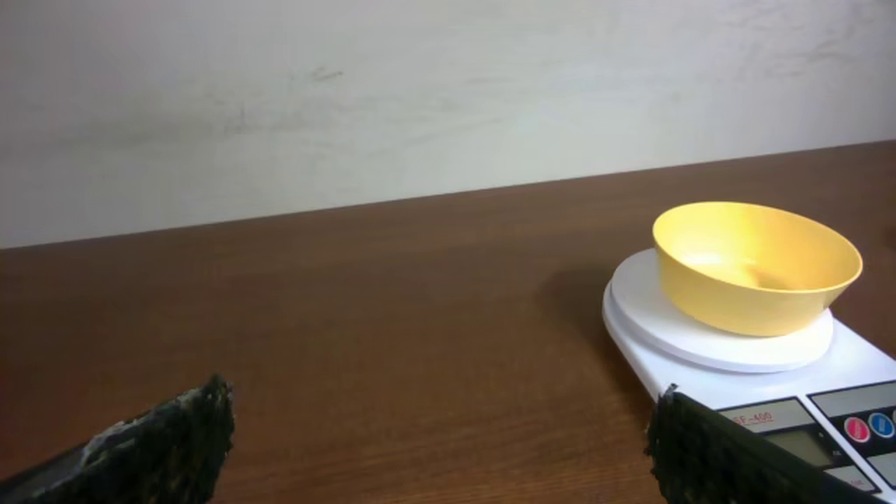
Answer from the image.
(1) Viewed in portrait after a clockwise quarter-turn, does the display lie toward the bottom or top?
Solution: Bottom
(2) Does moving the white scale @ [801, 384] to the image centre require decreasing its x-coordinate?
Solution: Yes
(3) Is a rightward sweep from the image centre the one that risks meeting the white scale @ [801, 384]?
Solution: Yes
